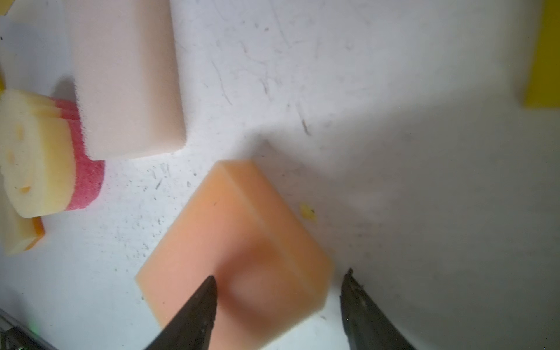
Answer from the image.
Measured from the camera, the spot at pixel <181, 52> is 0.124 m away.
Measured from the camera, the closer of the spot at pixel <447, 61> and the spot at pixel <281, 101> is the spot at pixel <447, 61>.
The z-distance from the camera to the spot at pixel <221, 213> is 0.090 m.
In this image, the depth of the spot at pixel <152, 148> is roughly 0.117 m.
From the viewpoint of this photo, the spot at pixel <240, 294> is 0.089 m away.
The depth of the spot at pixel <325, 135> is 0.093 m.
